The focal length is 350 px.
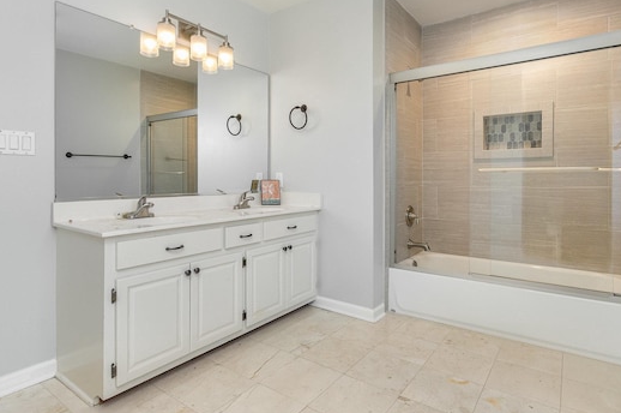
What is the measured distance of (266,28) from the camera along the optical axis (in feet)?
10.2

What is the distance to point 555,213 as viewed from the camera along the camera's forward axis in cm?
249

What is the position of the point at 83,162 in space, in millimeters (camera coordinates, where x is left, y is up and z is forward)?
(1287, 253, 2050)

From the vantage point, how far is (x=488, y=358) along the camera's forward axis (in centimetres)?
206

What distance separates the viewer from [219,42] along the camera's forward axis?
2.73 metres

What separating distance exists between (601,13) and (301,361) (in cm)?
332

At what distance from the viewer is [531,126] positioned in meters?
2.55

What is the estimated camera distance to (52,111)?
1.91 m

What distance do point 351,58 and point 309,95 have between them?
463 mm

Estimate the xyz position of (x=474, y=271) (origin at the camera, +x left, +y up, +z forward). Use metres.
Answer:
(-1.21, -0.48, 2.54)

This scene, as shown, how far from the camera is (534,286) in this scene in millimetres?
2239

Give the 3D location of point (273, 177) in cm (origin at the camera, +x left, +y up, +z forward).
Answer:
(32, 27, 317)

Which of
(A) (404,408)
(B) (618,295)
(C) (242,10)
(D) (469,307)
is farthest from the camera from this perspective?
(C) (242,10)

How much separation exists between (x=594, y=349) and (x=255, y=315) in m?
2.06

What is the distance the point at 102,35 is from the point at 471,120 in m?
2.72

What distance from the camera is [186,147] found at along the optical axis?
2564 millimetres

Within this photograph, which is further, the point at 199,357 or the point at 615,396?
the point at 199,357

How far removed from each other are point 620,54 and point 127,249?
298 cm

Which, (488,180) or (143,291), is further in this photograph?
(488,180)

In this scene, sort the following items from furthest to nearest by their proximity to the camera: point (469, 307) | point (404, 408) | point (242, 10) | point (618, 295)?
point (242, 10) > point (469, 307) > point (618, 295) > point (404, 408)

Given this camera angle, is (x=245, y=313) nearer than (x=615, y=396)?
No

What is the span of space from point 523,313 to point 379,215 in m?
1.15

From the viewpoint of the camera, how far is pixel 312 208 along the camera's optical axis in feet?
9.35
